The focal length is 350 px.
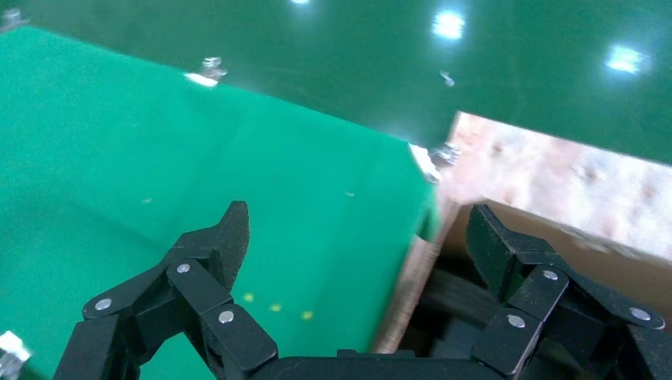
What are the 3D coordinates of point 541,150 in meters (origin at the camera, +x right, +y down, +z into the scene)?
(0.269, -0.057, 0.454)

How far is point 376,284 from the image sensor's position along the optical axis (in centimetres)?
45.9

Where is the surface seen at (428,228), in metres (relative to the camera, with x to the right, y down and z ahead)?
(0.122, 0.047, 0.467)

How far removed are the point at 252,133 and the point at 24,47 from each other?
57.4cm

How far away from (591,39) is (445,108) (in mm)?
226

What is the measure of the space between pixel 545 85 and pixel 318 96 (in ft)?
1.089

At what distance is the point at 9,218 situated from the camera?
0.613 metres

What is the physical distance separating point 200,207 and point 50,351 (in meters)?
0.325

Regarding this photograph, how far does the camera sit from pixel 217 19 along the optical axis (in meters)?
0.633

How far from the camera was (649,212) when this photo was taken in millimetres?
410

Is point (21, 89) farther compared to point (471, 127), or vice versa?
point (21, 89)

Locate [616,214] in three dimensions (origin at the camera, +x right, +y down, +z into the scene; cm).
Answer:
(33.9, 2.5, 41.6)

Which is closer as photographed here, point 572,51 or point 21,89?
point 572,51

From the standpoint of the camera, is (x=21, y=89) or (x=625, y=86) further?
(x=21, y=89)

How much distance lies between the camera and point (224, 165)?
550 mm

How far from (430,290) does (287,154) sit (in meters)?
0.285

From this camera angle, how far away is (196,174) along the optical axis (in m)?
0.556

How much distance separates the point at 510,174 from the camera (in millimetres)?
454

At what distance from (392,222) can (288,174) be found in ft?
0.562

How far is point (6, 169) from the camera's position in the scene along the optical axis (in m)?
0.641

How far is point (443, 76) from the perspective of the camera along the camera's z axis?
519mm
